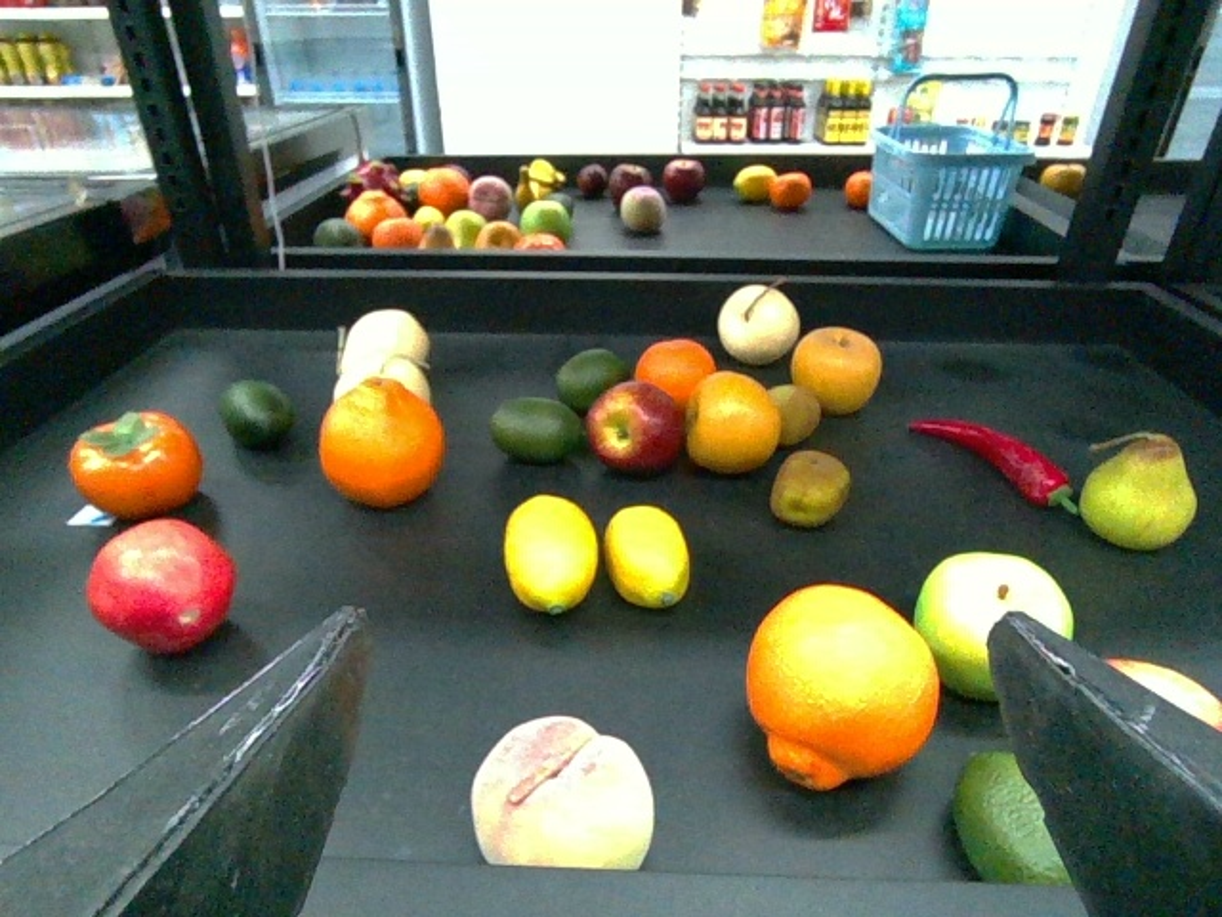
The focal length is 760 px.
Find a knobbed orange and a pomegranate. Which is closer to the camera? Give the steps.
Knobbed orange: pixel (841, 681), depth ≈ 36.7 cm
Pomegranate: pixel (163, 583), depth ≈ 45.1 cm
Comparison: 36.7 < 45.1
Closer: knobbed orange
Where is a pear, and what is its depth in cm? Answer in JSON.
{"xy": [1140, 493], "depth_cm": 56.6}
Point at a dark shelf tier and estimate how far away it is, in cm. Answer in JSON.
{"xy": [422, 575], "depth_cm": 55.9}
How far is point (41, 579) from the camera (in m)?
0.546
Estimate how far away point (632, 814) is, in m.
0.332
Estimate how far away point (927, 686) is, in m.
0.377
